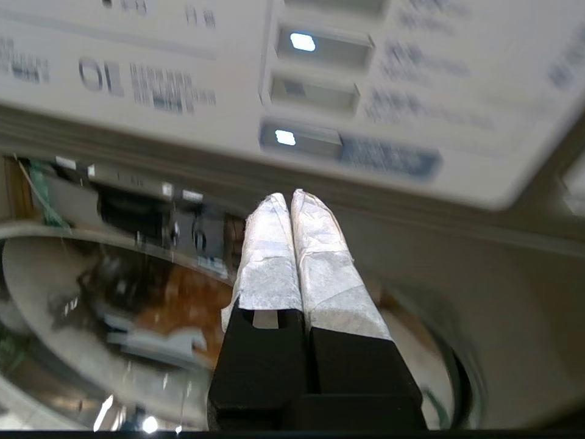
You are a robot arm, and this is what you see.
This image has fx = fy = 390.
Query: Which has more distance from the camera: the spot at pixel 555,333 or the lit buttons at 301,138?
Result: spot at pixel 555,333
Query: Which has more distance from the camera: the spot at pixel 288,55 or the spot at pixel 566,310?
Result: spot at pixel 566,310
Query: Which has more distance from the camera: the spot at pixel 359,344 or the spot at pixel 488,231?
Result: spot at pixel 488,231
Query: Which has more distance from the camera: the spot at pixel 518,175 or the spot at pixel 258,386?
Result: spot at pixel 518,175
